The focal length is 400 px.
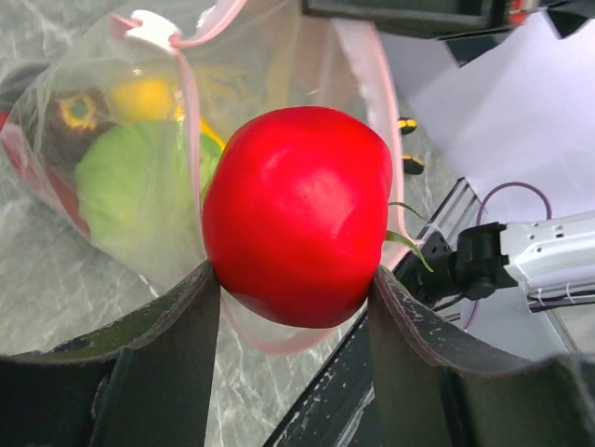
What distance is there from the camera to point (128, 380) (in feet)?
0.23

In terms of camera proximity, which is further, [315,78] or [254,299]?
[315,78]

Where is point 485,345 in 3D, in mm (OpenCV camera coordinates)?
(37, 24, 76)

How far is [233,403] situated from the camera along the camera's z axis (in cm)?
39.0

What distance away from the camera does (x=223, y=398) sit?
387 mm

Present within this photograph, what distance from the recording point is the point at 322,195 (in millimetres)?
117

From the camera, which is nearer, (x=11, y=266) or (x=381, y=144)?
(x=381, y=144)

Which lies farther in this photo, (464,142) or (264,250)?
(464,142)

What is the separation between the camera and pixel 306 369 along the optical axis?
17.68 inches

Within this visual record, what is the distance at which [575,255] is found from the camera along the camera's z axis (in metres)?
0.44

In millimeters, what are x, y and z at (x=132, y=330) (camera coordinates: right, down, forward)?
(-34, 22, 85)

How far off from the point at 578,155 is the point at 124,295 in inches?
28.14

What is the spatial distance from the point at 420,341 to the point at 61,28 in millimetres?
472

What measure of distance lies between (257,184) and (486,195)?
2.571 ft

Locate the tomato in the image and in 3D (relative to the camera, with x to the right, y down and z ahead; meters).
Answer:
[298,214], at (0.001, -0.003, 0.117)

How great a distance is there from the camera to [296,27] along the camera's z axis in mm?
189

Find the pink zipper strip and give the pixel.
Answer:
[192, 122]

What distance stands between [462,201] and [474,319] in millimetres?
234

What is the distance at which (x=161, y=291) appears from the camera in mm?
383
